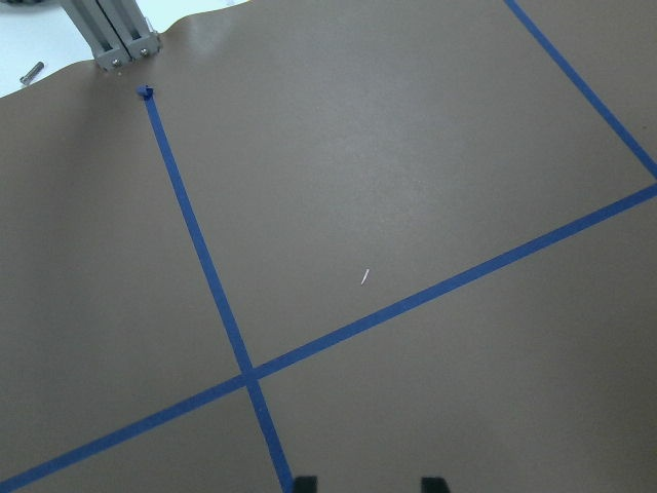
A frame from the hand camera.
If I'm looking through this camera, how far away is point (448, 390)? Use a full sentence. From where the picture was taken, point (448, 390) is about 0.364 meters away.
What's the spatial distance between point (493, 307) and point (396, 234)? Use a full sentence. Taking depth into account, point (493, 307) and point (396, 234) are 0.101 meters apart.
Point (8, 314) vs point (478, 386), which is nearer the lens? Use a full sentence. Looking at point (8, 314) and point (478, 386), what sits nearer the lens is point (478, 386).
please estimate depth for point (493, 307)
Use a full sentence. The distance from the camera to point (493, 307) is 0.386 meters.
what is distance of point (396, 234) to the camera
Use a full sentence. The distance from the camera to point (396, 234) comes out to 0.420 meters.
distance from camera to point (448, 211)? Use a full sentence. Point (448, 211) is at a depth of 0.424 meters.
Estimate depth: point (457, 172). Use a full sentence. The z-distance from the camera to point (457, 172) is 0.438 meters.
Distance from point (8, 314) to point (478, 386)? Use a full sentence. From point (478, 386) to point (8, 314) it is 0.409 meters.
